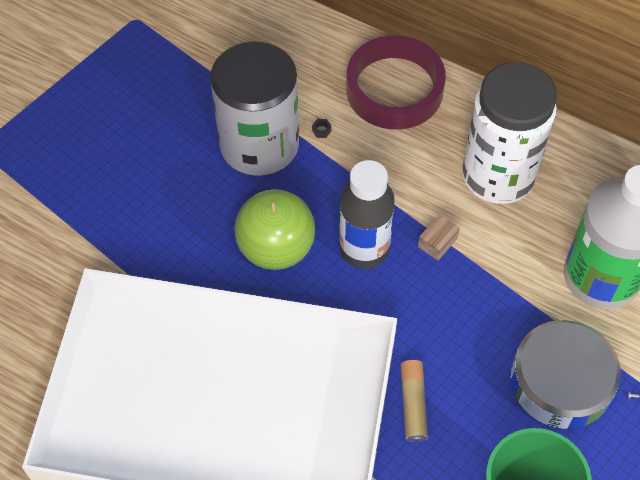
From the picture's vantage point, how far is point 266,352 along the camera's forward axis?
0.976 m

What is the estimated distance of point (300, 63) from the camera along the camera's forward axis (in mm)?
1130

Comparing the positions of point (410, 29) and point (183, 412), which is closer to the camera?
point (183, 412)

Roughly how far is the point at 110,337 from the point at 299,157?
243 mm

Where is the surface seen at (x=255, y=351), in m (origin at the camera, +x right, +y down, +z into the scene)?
(-0.054, 0.094, 0.977)

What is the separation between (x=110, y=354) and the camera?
97.6cm

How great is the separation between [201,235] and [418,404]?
0.251 metres

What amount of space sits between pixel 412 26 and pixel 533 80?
0.653 meters

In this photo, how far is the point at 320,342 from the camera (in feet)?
3.217

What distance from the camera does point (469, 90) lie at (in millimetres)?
1114

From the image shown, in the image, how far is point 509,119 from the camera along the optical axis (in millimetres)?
940

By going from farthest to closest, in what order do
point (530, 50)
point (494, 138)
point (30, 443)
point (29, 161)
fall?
point (530, 50) > point (29, 161) > point (494, 138) > point (30, 443)

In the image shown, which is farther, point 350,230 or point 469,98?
point 469,98

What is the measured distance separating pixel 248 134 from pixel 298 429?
0.257 meters

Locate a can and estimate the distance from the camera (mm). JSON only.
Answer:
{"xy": [565, 374], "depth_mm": 931}

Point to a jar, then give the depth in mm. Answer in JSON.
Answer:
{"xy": [509, 132], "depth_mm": 954}

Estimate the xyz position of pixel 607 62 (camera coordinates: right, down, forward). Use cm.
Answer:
(35.8, -22.1, 144.4)

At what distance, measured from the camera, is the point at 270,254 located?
974 millimetres

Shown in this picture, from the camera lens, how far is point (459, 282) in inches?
39.82
